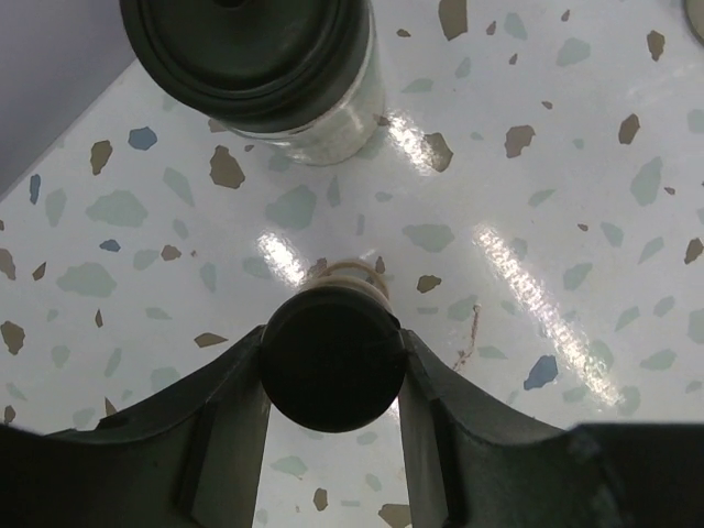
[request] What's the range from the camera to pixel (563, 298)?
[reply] 21.1 cm
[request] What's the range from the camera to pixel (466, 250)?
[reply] 21.3 cm
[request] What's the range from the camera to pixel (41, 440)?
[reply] 3.9 cm
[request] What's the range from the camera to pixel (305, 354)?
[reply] 11.7 cm
